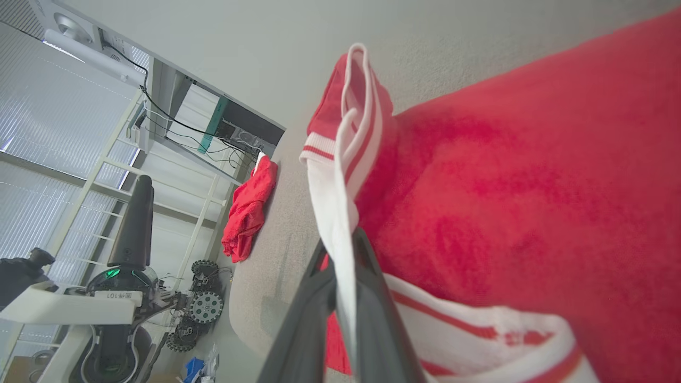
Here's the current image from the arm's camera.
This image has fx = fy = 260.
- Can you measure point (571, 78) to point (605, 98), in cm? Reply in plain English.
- Straight-line distance, point (571, 78) to point (605, 98): 2.1 centimetres.
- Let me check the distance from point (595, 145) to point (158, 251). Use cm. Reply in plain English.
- Measured in 3D, the distance from point (595, 145) to point (158, 251) is 258.7 centimetres.
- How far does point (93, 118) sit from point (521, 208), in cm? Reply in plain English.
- Measured in 3D, the distance from point (521, 208) to point (93, 118) is 274.3 centimetres.
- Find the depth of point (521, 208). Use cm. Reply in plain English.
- From the lens, point (521, 208) is about 11.8 centimetres away.
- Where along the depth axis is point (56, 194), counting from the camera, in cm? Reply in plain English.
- From where the picture was taken, point (56, 194) is about 176.3 centimetres away.
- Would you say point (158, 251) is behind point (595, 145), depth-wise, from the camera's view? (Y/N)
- Y
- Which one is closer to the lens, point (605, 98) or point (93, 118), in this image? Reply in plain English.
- Of point (605, 98) and point (93, 118), nearest the camera position is point (605, 98).
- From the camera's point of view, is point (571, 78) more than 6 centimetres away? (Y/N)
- Y
